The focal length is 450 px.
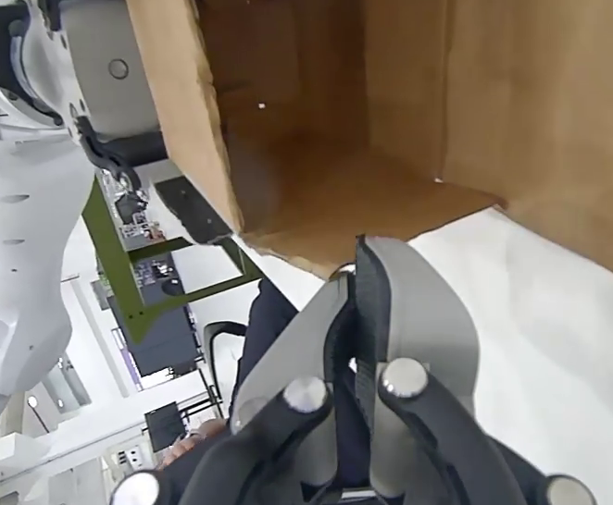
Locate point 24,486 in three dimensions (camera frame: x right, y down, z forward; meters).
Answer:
(-3.654, 3.020, 5.874)

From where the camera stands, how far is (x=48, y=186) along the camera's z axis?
0.357m

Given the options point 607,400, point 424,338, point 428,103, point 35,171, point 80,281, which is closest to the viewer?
point 424,338

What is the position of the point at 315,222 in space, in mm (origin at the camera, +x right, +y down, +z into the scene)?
(2, -10, 145)

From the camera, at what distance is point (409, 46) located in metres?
0.149

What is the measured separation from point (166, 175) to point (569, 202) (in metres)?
0.164

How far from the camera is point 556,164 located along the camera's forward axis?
4.38 inches

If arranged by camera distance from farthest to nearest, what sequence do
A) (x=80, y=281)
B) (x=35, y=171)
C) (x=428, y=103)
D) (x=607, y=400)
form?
(x=80, y=281)
(x=35, y=171)
(x=428, y=103)
(x=607, y=400)

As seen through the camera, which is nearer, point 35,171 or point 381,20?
point 381,20

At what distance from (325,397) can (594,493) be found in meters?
0.127

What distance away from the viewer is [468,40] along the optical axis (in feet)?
0.415

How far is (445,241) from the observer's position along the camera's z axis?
0.172 metres

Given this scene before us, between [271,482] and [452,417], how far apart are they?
3.2cm

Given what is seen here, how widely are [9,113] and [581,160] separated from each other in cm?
31.4

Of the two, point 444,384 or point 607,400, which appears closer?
point 444,384

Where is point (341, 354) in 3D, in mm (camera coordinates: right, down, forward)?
(7, 24, 102)

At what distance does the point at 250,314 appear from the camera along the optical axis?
2.885 feet

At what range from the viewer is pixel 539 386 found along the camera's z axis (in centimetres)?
14.8

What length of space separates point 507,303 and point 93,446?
7104 mm

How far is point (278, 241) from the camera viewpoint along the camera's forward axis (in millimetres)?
140

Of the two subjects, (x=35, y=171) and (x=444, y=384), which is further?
(x=35, y=171)

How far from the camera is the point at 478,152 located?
13.7cm

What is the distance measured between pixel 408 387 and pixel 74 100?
0.202m
